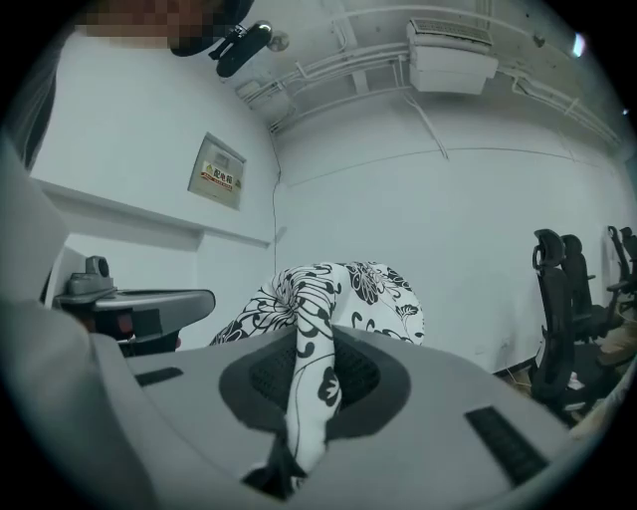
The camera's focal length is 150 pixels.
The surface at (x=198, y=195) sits 37.0 in from the camera.
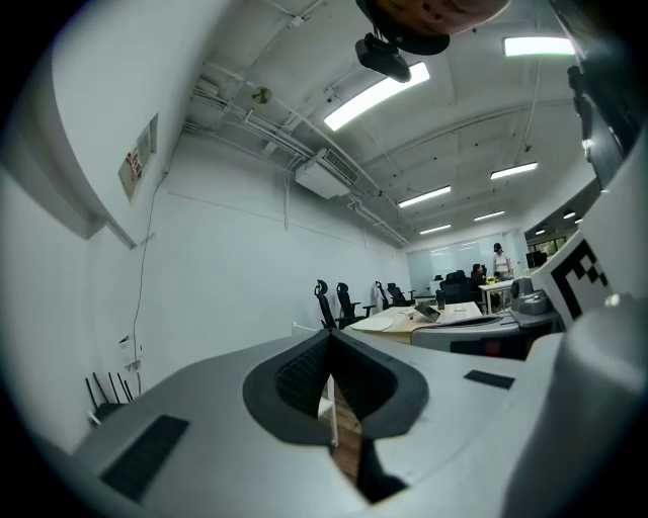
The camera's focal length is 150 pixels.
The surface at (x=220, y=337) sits 51.1 in from the camera.
